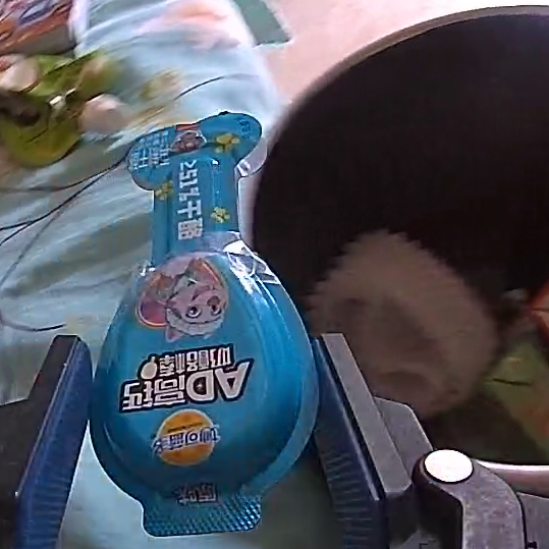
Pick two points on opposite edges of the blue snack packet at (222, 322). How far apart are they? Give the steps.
True size ≈ 3.7 cm
Edge pixels: (107, 330), (299, 317)
Apparent size = √((299 − 107)² + (330 − 317)²) = 192 px
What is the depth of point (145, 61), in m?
0.348
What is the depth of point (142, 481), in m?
0.103
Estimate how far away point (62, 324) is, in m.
0.233
